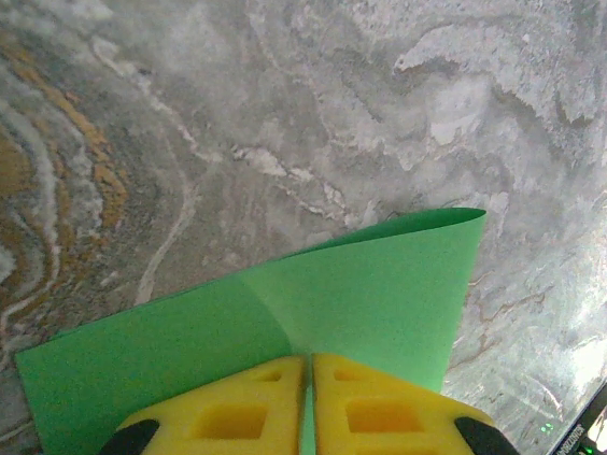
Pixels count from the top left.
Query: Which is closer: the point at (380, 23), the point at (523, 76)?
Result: The point at (380, 23)
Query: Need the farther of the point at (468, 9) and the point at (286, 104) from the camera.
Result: The point at (468, 9)
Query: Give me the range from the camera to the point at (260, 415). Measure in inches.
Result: 2.7 inches
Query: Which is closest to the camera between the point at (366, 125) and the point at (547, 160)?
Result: The point at (366, 125)
